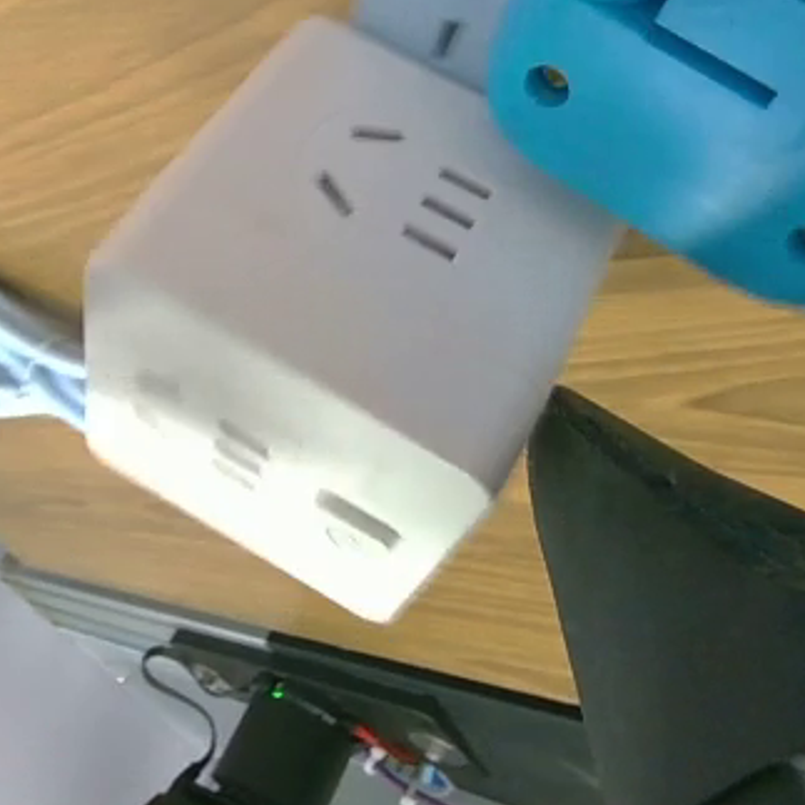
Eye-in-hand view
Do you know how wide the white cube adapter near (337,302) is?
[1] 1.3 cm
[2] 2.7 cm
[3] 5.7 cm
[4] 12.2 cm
[3] 5.7 cm
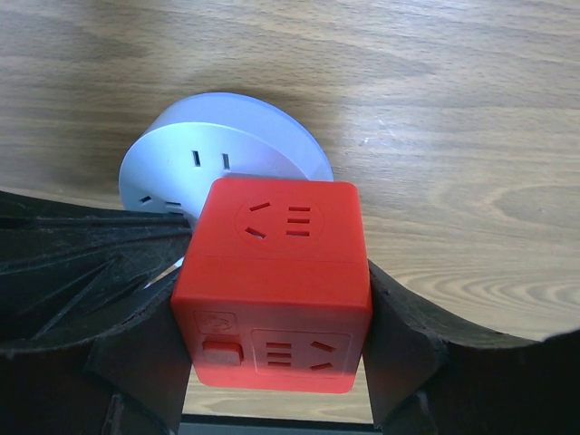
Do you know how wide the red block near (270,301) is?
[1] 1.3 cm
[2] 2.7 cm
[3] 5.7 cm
[3] 5.7 cm
